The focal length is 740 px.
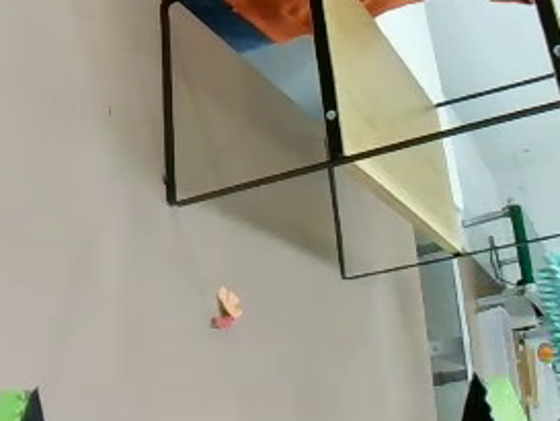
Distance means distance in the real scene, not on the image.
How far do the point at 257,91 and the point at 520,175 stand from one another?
126.97 inches

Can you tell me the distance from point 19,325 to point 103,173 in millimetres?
153

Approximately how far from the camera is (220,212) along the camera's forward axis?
27.34 inches

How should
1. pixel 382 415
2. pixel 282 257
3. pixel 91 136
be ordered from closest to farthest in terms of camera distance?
pixel 91 136 < pixel 282 257 < pixel 382 415

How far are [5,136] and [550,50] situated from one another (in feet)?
1.211

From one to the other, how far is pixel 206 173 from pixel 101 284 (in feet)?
0.671

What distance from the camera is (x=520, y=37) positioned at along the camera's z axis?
3019 mm

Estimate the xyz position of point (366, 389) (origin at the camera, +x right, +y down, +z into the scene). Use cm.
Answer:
(11.5, 23.5, 95.1)

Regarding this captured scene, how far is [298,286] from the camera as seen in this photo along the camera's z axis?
0.824 meters

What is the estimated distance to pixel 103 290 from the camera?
508 millimetres

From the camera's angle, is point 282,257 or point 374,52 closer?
point 374,52

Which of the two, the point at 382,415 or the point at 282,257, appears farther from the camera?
the point at 382,415

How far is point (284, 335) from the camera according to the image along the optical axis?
2.485 ft

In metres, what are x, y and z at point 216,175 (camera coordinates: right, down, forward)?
(-0.060, -0.033, 0.700)

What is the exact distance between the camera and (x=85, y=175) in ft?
1.701

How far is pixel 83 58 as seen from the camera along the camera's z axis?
1.786ft

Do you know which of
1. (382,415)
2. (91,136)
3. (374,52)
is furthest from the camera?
(382,415)

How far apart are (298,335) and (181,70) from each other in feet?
1.017

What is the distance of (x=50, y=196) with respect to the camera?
0.477 metres

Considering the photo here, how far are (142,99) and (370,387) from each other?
0.539m

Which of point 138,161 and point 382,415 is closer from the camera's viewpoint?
point 138,161

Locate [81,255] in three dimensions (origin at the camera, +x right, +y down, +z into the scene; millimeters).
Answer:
(-136, 31, 492)

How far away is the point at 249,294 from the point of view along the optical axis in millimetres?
710
